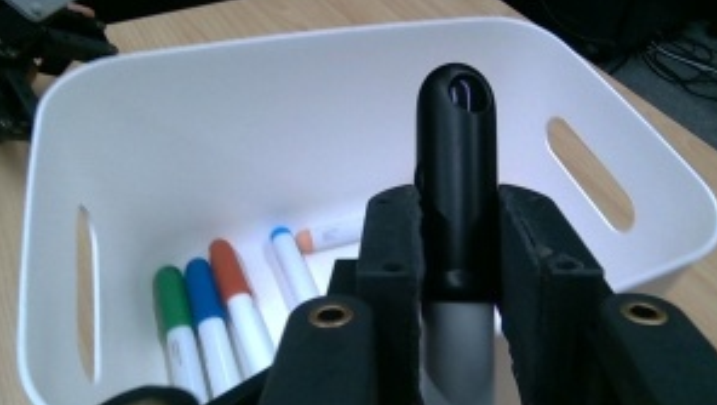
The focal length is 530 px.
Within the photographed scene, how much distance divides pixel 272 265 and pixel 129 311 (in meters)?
0.087

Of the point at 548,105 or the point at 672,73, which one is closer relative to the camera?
the point at 548,105

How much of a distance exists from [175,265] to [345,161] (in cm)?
12.2

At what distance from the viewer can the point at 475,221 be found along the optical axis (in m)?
0.099

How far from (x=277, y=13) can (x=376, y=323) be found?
1.795 feet

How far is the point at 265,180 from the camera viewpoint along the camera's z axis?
0.331 metres

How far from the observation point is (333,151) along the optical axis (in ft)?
1.094

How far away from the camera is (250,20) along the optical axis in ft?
1.831

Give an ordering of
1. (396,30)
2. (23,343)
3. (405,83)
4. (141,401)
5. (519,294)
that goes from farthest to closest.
1. (405,83)
2. (396,30)
3. (23,343)
4. (519,294)
5. (141,401)

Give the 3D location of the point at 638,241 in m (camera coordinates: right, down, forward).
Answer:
(0.141, 0.020, 0.252)

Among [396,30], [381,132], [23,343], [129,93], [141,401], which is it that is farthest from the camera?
[381,132]

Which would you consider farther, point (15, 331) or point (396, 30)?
point (15, 331)

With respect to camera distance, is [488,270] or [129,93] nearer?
[488,270]

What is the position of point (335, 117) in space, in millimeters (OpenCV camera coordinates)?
(-13, -50, 314)

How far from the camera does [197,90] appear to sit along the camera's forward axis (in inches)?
10.76

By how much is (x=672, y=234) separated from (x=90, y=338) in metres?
0.314

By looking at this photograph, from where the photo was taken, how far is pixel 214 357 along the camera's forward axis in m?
0.287

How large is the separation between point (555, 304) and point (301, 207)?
0.294m

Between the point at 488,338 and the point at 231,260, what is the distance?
0.254 metres

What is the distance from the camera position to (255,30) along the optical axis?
1.788ft

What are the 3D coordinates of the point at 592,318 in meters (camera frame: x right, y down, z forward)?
(0.033, 0.016, 0.071)

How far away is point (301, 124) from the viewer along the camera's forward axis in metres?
0.310

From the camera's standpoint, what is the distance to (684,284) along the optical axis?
35.5 cm
